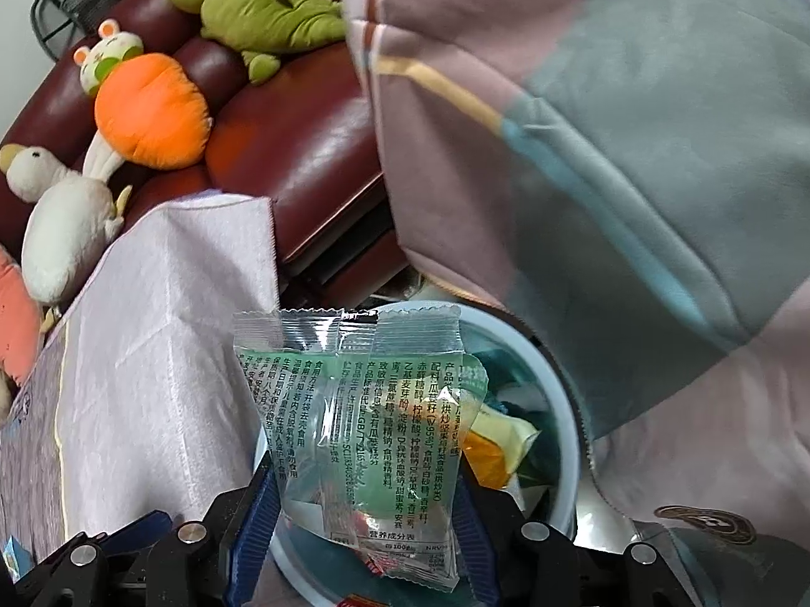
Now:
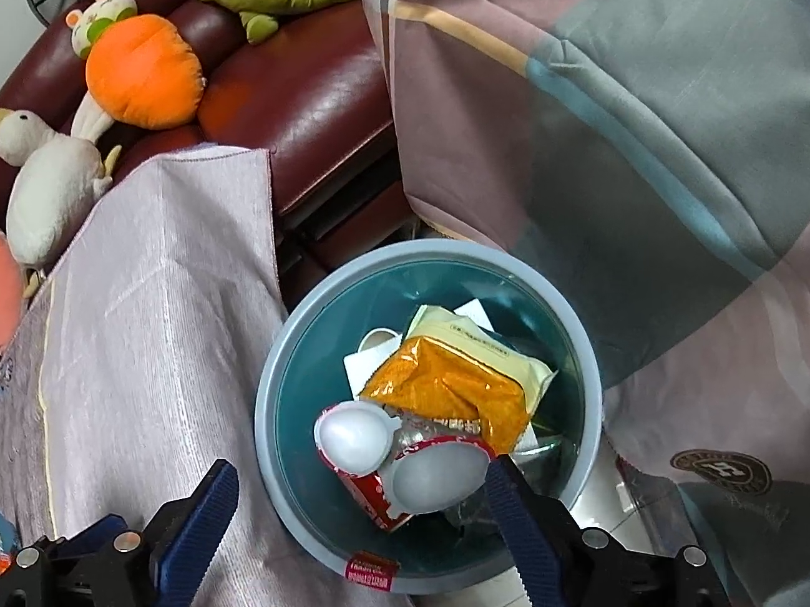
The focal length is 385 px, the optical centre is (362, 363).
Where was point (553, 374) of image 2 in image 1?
[537, 433]
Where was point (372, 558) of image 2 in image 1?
[361, 602]
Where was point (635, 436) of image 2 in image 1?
[621, 487]
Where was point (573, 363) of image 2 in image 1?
[553, 421]
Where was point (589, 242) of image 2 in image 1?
[572, 299]
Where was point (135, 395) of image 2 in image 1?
[143, 446]
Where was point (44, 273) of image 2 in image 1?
[59, 311]
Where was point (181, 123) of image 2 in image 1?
[190, 164]
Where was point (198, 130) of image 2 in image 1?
[205, 172]
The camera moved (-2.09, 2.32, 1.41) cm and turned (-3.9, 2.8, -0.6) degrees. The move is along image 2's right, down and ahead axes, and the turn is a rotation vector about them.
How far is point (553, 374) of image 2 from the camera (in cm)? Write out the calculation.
Same point in image 1: (537, 433)
Lens distortion: too large to triangulate
Depth ≈ 24.9 cm
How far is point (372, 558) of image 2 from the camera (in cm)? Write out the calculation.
Same point in image 1: (361, 602)
Lens distortion: too large to triangulate
Depth ≈ 22.7 cm
